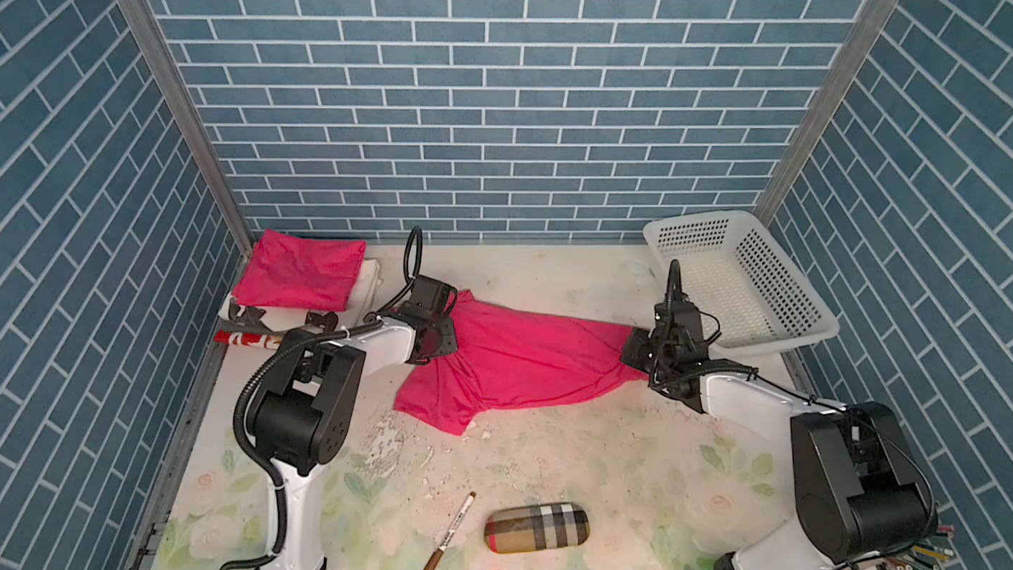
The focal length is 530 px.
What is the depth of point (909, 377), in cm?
81.2
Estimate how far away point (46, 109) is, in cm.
68.5
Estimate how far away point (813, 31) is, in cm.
89.9
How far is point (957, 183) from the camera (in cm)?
72.8
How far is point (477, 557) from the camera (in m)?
0.811
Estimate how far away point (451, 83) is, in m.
0.963
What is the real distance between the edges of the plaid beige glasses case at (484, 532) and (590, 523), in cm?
16.5
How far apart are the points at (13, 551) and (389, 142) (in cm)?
83.9
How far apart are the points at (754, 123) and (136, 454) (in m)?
1.273
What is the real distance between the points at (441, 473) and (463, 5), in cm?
77.8
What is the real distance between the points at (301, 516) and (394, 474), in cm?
30.7
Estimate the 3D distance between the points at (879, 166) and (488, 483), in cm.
83.6
